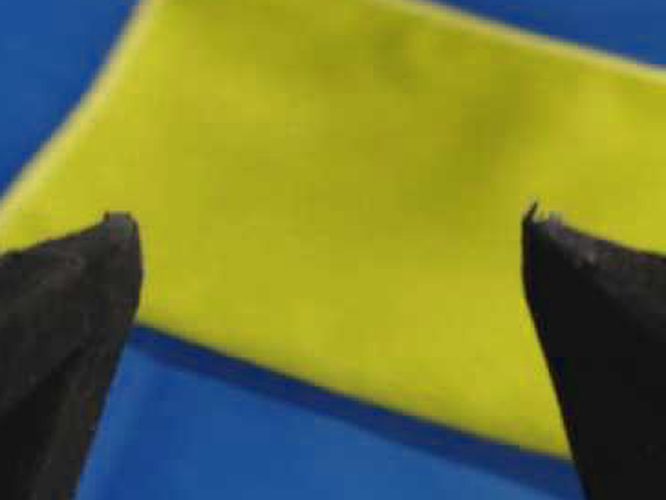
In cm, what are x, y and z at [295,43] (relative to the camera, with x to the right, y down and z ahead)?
(-1.2, -6.6, 37.2)

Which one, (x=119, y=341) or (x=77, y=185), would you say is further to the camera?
(x=77, y=185)

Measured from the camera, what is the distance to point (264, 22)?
37.5 cm

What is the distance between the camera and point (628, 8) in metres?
0.39

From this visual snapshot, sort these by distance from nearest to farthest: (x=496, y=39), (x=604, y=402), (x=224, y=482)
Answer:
(x=604, y=402)
(x=224, y=482)
(x=496, y=39)

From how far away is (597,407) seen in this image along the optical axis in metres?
0.14

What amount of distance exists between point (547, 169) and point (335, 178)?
0.06 metres

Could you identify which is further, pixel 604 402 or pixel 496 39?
pixel 496 39

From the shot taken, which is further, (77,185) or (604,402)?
(77,185)

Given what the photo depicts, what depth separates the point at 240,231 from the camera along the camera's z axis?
0.33 meters

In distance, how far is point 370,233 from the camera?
13.18 inches

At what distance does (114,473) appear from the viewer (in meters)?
0.30

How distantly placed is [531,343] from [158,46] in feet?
0.50

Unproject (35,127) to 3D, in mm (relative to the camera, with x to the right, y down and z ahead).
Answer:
(-91, -37, 354)

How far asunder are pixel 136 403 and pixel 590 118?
16.2cm

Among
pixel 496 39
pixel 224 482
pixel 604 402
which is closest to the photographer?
pixel 604 402

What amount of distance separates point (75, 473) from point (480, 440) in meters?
0.18

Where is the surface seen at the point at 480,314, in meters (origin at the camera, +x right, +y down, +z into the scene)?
(0.040, 0.018, 0.321)

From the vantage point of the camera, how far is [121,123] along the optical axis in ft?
1.16

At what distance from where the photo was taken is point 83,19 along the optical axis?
0.38 m

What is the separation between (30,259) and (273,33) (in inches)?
9.72

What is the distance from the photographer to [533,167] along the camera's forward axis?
1.142 feet

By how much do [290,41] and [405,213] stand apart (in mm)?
74
